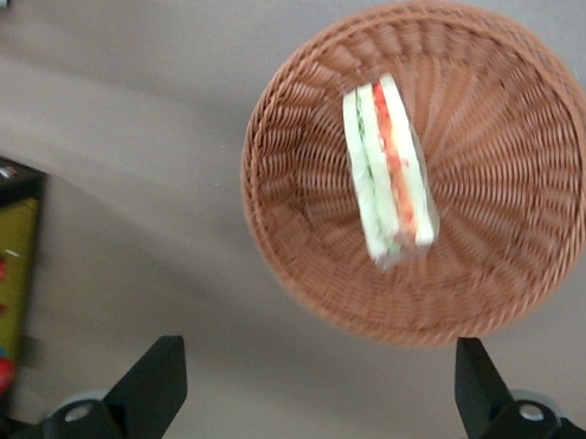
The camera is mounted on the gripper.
As the crow flies, the reddish-brown wicker basket at (x=509, y=143) to the sandwich at (x=390, y=173) is 0.130 meters.
The real-world width of the reddish-brown wicker basket at (x=509, y=143) is close to 0.289 meters.
From the viewpoint of this photo, the reddish-brown wicker basket at (x=509, y=143) is 0.398 meters away.
